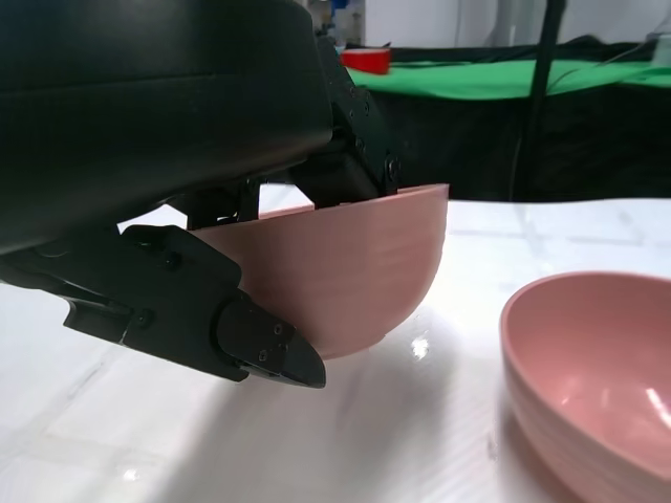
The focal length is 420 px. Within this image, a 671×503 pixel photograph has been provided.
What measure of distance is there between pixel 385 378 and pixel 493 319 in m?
0.09

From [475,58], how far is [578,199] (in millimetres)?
467

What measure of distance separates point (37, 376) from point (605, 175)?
81.9 cm

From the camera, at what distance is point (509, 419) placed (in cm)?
19.5

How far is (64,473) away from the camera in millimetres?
176

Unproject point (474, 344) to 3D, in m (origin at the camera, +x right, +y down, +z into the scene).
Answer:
(0.079, 0.055, 0.246)

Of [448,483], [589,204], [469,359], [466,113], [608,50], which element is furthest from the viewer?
[608,50]

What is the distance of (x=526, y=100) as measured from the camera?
69.1 cm

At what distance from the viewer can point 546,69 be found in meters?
0.65

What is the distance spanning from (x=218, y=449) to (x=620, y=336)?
194 mm

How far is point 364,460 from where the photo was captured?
0.587ft

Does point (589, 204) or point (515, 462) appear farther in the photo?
point (589, 204)

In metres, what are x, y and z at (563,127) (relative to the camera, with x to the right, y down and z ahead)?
(0.382, -0.214, 0.709)

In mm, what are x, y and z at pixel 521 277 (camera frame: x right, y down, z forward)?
(137, 19, 315)

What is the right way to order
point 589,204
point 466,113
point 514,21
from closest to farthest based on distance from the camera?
point 589,204 → point 466,113 → point 514,21

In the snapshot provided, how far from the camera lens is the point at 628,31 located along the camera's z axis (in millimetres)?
1519

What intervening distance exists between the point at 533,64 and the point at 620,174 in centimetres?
27.1

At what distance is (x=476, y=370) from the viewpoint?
0.741ft

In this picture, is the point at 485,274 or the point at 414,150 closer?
the point at 485,274

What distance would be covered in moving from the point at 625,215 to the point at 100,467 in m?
0.47

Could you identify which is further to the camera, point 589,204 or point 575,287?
point 589,204

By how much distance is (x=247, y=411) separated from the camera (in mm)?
206

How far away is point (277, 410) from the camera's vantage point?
20.6 cm
